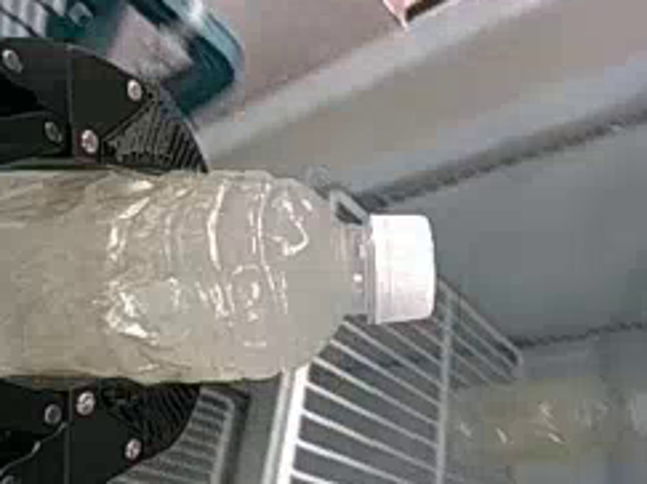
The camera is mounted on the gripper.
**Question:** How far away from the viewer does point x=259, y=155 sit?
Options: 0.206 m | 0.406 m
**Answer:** 0.406 m

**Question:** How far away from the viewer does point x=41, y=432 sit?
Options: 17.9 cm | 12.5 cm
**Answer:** 12.5 cm

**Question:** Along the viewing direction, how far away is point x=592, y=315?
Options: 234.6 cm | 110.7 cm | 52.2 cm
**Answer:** 52.2 cm

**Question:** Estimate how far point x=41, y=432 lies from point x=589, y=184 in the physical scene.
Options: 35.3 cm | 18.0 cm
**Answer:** 35.3 cm

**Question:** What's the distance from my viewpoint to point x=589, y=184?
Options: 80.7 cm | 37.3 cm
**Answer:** 37.3 cm

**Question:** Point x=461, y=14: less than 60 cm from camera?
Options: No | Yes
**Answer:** Yes

